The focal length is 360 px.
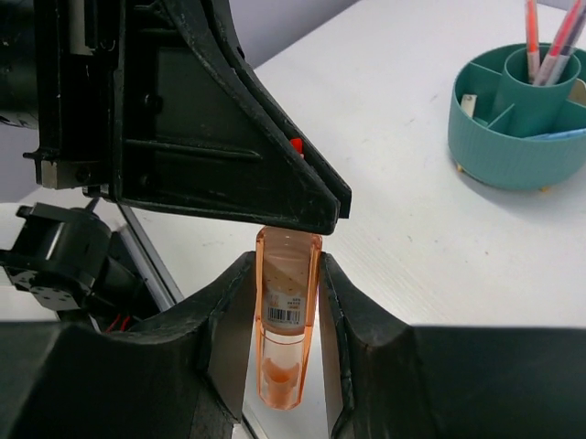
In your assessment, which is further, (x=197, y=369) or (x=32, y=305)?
(x=32, y=305)

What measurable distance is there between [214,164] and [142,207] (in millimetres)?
31

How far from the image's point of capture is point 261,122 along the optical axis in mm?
125

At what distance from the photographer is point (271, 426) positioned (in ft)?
1.076

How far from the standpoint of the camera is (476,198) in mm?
406

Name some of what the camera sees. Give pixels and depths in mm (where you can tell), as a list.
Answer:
- orange marker (286, 315): 143 mm
- small pale eraser block (469, 102)

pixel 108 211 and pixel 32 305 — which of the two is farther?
pixel 108 211

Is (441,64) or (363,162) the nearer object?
(363,162)

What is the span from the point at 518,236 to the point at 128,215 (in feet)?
1.632

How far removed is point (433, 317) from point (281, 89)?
0.428 metres

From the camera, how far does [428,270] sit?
0.373m

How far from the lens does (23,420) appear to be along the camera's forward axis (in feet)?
0.095

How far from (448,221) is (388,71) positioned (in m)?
0.284

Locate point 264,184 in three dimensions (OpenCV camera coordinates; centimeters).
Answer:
(-1.3, -1.2, 13.1)

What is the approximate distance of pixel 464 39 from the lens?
0.560 meters

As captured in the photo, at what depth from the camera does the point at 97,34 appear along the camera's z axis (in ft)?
0.375

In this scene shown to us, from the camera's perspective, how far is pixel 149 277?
44.6 centimetres

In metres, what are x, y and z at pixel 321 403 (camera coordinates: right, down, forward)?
(0.019, 0.172, 0.328)
